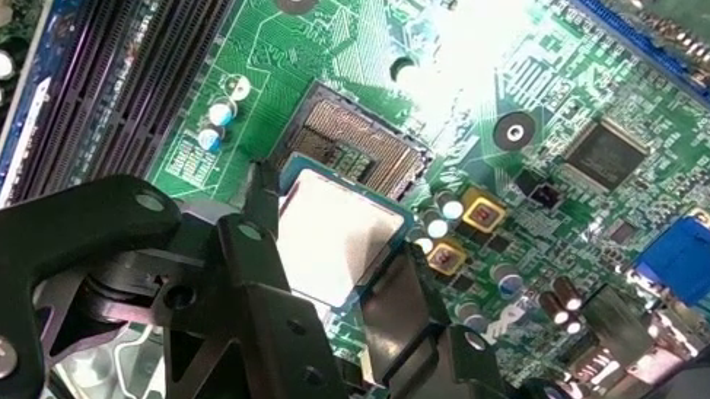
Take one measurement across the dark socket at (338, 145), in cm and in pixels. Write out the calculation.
True span: about 4.2 cm
Endpoints: (292, 118), (411, 188)
Apparent span = sqrt((411 - 292)^2 + (188 - 118)^2) = 138 px
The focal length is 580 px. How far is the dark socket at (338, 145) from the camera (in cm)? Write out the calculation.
Depth = focal length * true span / apparent span = 580 * 4.2 / 138 = 17.7 cm
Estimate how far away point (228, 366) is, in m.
0.089
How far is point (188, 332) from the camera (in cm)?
10.9
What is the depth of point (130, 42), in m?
0.152
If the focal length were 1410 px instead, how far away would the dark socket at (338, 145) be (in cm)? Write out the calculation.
Depth = focal length * true span / apparent span = 1410 * 4.2 / 138 = 42.9 cm
